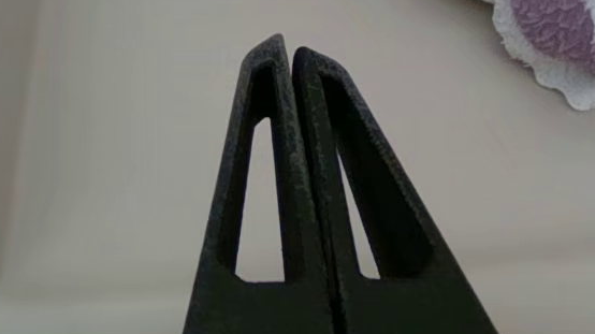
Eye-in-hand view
distance from the surface at (464,132) to the surface at (173,116):
3.8 in
the surface at (464,132) depth from viewpoint:
9.0 in
the surface at (448,73) range from camera:
9.5 in
